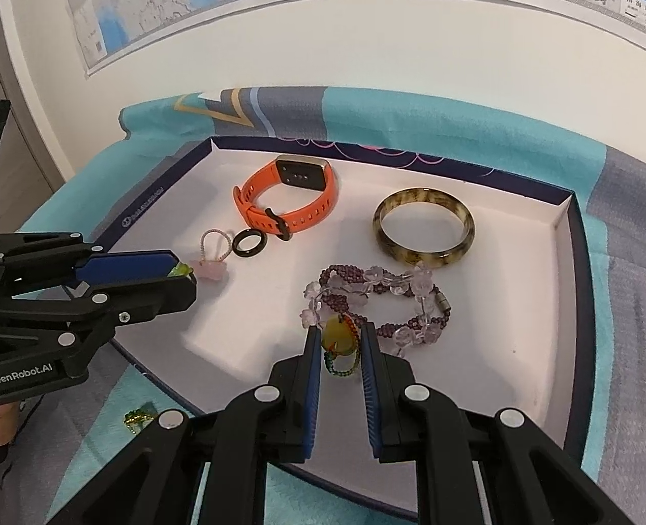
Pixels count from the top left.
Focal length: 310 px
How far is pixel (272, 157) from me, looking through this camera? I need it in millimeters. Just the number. 241
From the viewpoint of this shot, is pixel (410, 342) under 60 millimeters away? No
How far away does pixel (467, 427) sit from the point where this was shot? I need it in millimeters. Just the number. 67
